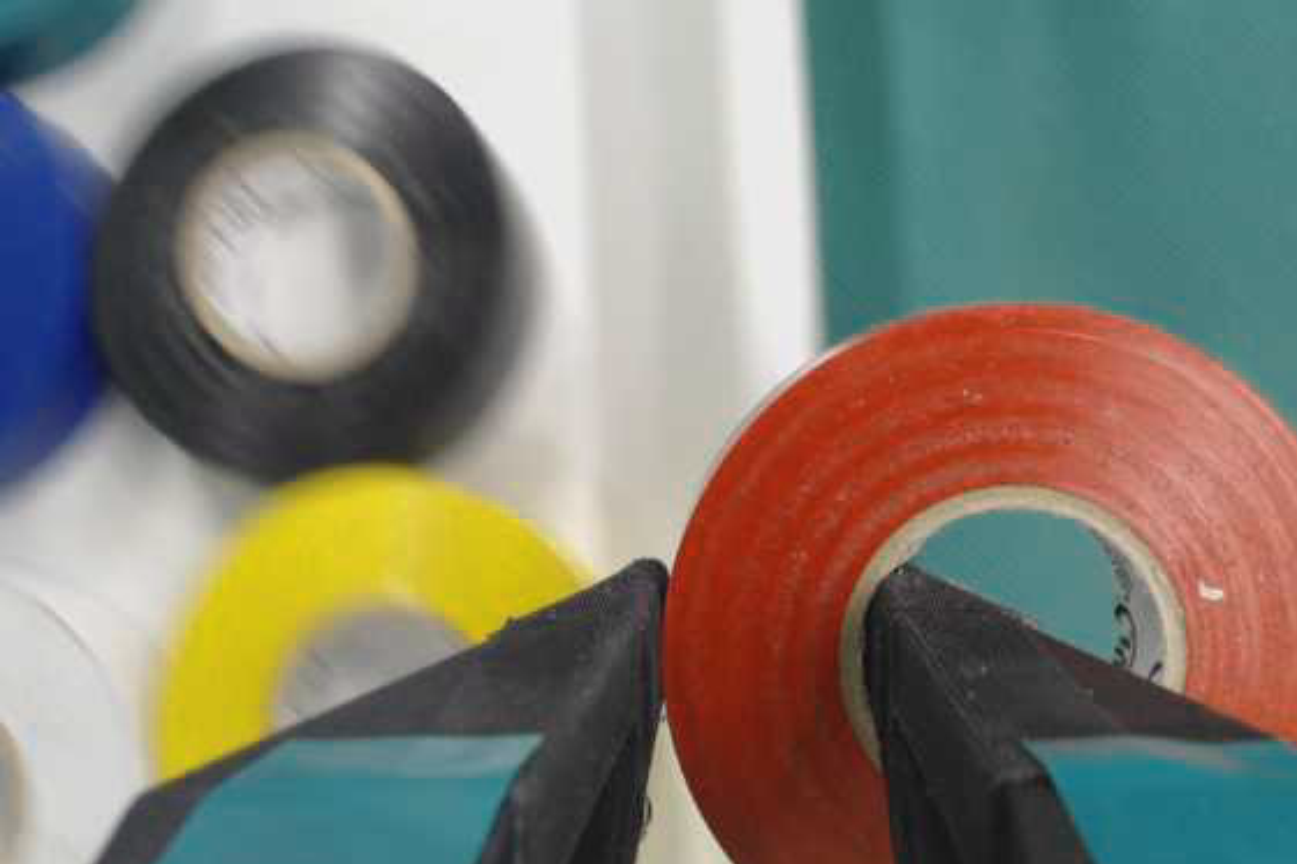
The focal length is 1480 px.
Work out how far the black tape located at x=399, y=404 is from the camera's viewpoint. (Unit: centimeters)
23.0
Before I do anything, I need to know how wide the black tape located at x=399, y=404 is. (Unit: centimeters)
6.7
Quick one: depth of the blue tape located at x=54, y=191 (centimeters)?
23.0
